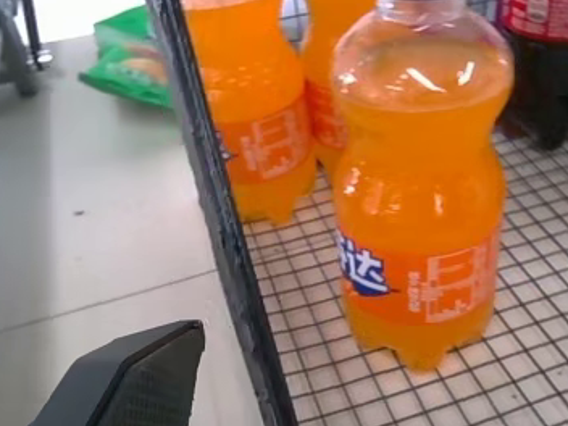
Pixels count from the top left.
what depth is the surface at (70, 215) at
Use centimetres. Reply in plain English.
Answer:
38.2 centimetres or so.
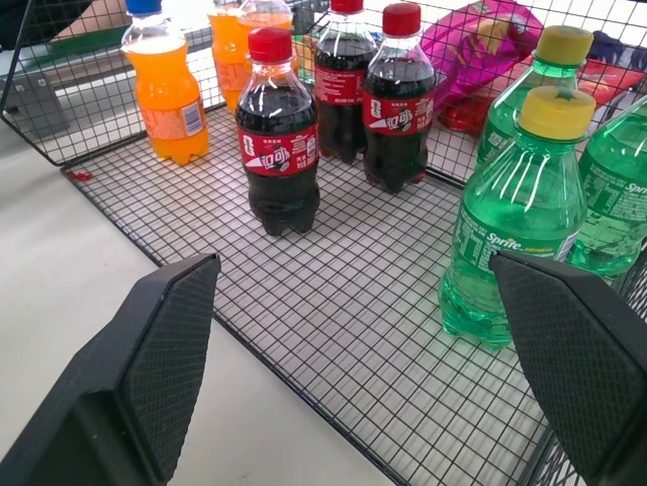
what depth is the surface at (239, 415) at
Use centimetres. Reply in plain English.
Answer:
23.5 centimetres or so.
